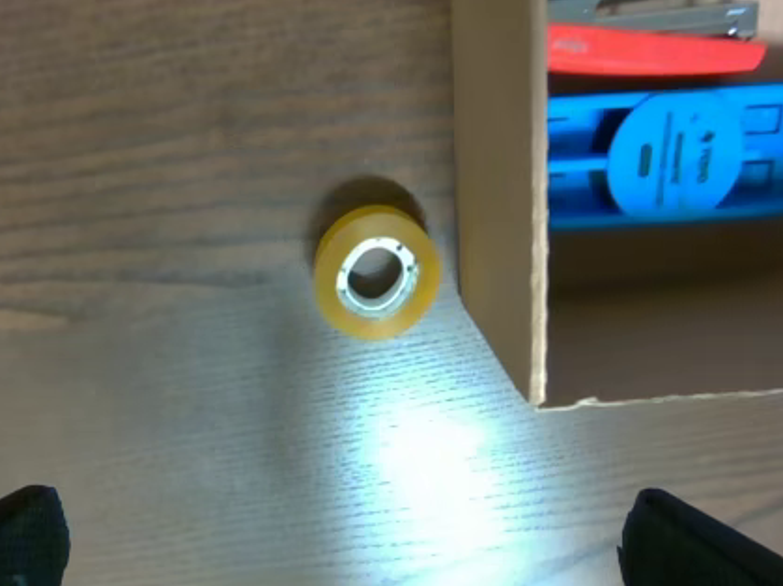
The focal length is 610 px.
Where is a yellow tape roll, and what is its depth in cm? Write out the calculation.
Location: (374, 228)
Opposite edges: (327, 320), (420, 227)
Span in pixels = √((420 − 327)² + (320 − 227)²) = 132 px
Real span ≈ 5.5 cm
Depth = focal length × real span / span in pixels = 610 × 5.5 / 132 = 25.4 cm
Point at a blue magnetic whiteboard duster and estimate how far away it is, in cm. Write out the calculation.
Location: (668, 157)
Opposite edges: (696, 92), (704, 220)
Span in pixels = √((704 − 696)² + (220 − 92)²) = 128 px
Real span ≈ 5.1 cm
Depth = focal length × real span / span in pixels = 610 × 5.1 / 128 = 24.3 cm
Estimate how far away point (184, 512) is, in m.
0.32
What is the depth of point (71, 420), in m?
0.29
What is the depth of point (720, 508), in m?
0.33
